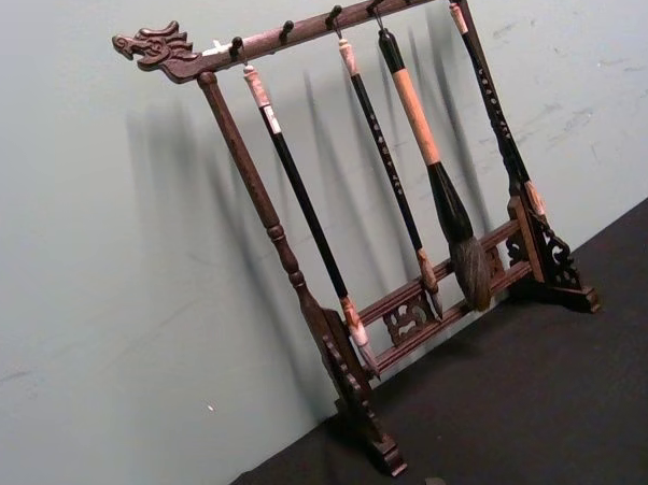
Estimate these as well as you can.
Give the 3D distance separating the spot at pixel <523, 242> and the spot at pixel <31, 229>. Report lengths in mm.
I get 400 mm.

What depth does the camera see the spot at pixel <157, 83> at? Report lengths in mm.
The spot at pixel <157, 83> sits about 335 mm away.

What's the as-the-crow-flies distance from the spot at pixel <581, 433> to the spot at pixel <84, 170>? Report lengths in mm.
About 390 mm, straight-line.

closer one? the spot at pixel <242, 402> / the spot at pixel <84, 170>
Looks like the spot at pixel <84, 170>.

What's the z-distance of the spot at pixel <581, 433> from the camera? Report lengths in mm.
Somewhere near 251 mm.

